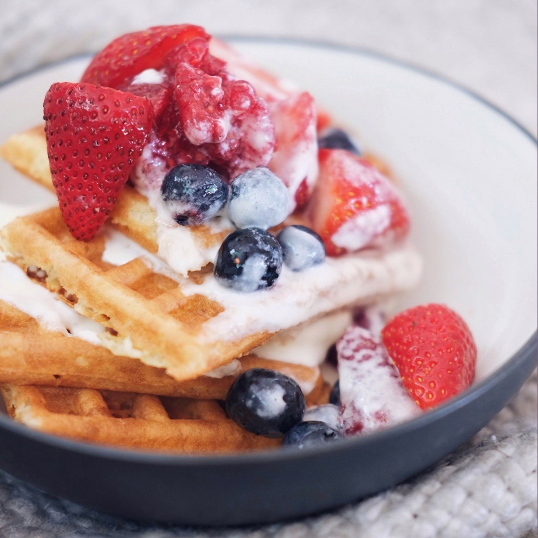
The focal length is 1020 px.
> the crushed raspberry at (206, 115) how wide
Report lengths in centimeters.
about 3 centimeters
> width of the strawberry at (92, 149)? Report lengths in centimeters.
about 2 centimeters
> Work out how long the strawberry at (92, 149) is. Report lengths in centimeters.
about 3 centimeters
> Can the hand, opened 2.6 centimeters, get around the blueberry at (265, 402)?
yes
